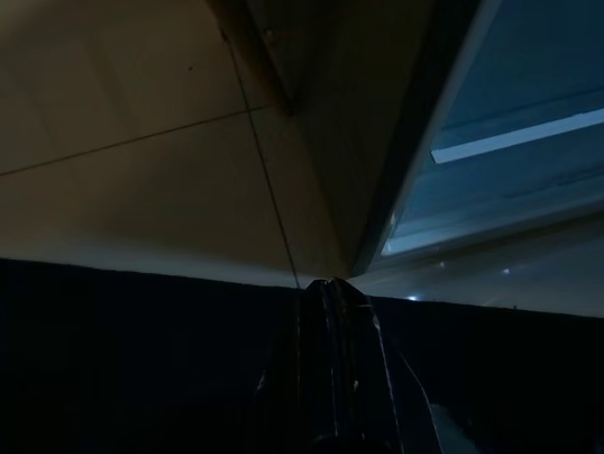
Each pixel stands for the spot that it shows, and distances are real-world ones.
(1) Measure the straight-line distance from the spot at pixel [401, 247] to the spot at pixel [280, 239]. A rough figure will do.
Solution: Straight line: 18cm.
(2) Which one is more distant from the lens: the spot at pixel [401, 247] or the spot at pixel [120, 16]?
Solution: It's the spot at pixel [120, 16].
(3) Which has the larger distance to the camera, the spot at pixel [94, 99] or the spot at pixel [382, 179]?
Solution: The spot at pixel [94, 99], it's more distant.
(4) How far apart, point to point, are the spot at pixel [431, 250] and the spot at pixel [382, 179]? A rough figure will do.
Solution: Best guess: 26cm.
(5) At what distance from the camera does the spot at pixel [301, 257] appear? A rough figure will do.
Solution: The spot at pixel [301, 257] sits about 63cm away.
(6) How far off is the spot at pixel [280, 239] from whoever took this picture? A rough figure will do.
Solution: Depth: 64cm.
